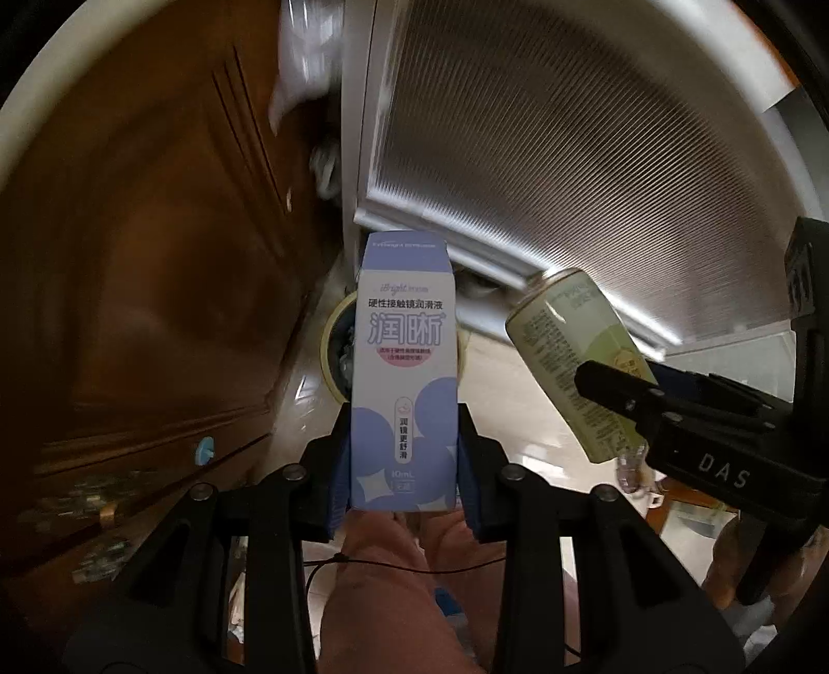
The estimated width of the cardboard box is 3.4 centimeters.
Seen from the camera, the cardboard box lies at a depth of 10.3 centimeters.
